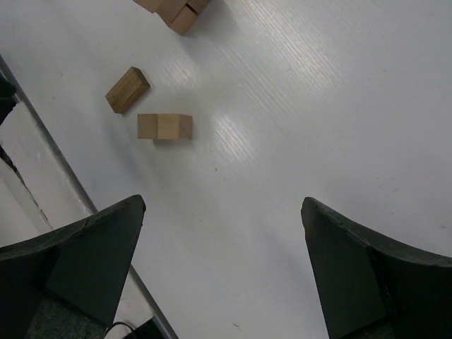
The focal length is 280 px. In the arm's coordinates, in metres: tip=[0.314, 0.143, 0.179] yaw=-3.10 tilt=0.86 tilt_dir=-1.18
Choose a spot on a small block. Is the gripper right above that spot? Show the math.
Small block: at (132, 85)
Where the gripper would land: (285, 174)
Offset right in the picture ≈ -0.193 m
Offset up in the picture ≈ 0.108 m
Picture right, in the arm's axes = (cos(yaw), sin(yaw)) = (cos(-3.10), sin(-3.10)) = (-0.999, -0.042)
Picture up, in the arm's axes = (-sin(yaw), cos(yaw)) = (0.042, -0.999)
Move = offset right × picture right + offset up × picture up = -0.193 × (-0.999, -0.042) + 0.108 × (0.042, -0.999) = (0.197, -0.100) m
New position = tip + move = (0.314, 0.143) + (0.197, -0.100) = (0.511, 0.043) m
Distance to move = √(0.197² + (-0.100)²) = 0.221 m
Lined up (within 0.02 m)? 0.221 ≥ 0.02, so no
